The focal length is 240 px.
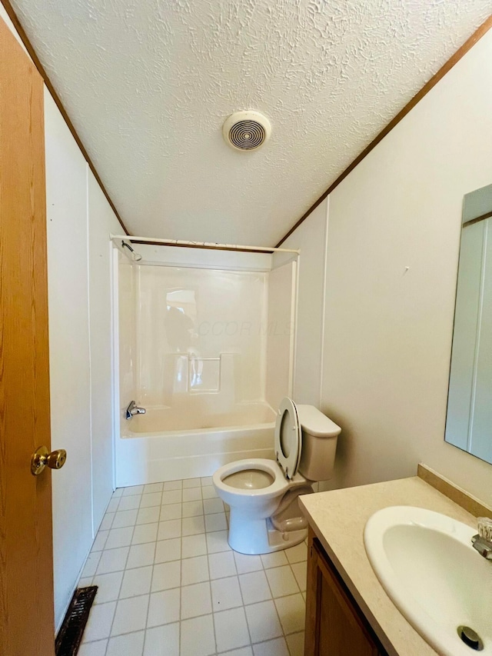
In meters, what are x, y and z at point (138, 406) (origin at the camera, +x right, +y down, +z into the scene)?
(-1.16, 0.85, 2.63)

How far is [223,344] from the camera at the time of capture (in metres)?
2.96

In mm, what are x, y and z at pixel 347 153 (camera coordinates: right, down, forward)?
(575, -985, 1371)

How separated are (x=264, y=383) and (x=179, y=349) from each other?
44.2 inches

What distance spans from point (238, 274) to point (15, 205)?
2401 millimetres

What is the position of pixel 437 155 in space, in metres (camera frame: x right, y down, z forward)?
(0.77, -0.70, 0.98)

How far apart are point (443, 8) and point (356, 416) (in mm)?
1663

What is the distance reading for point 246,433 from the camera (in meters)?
2.27

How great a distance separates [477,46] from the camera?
839mm

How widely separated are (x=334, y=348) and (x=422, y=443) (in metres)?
0.73

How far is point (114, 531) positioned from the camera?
1577 mm

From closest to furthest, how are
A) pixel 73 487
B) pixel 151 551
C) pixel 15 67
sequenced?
1. pixel 15 67
2. pixel 73 487
3. pixel 151 551

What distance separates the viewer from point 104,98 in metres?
1.02

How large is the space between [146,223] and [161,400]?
188 cm

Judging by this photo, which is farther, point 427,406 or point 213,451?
point 213,451

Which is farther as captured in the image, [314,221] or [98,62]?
[314,221]

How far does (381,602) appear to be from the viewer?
1.78ft

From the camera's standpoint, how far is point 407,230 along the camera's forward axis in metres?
1.11

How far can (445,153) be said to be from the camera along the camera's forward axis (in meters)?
0.95

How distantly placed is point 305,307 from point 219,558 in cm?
179

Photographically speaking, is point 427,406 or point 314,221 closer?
point 427,406

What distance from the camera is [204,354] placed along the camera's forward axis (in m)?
2.91

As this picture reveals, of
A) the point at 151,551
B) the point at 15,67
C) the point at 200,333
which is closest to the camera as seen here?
the point at 15,67
